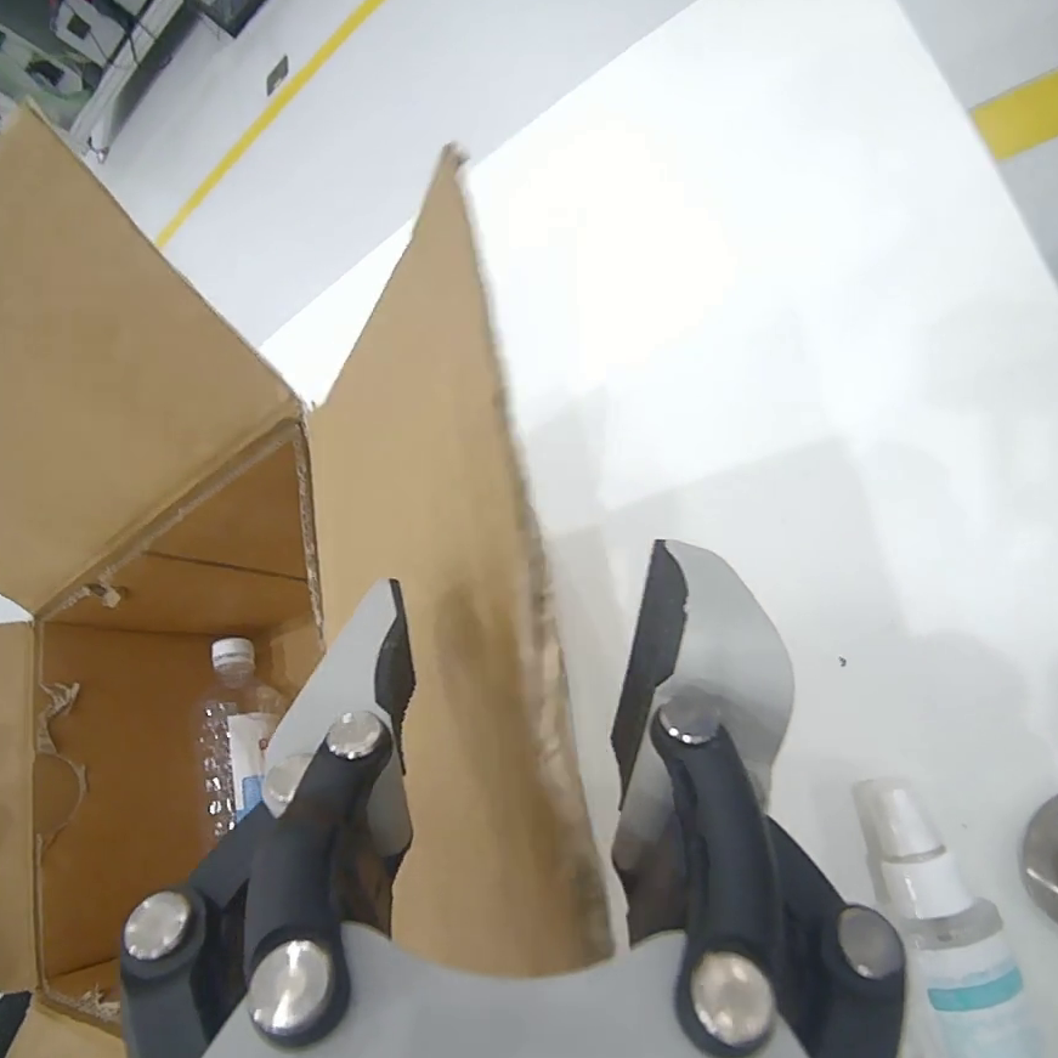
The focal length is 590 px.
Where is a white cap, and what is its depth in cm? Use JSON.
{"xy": [922, 881], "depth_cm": 19.4}
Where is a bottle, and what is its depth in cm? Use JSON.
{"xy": [242, 711], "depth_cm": 44.4}
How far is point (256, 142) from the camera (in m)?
1.866
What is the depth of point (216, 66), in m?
2.133
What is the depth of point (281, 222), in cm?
171.7
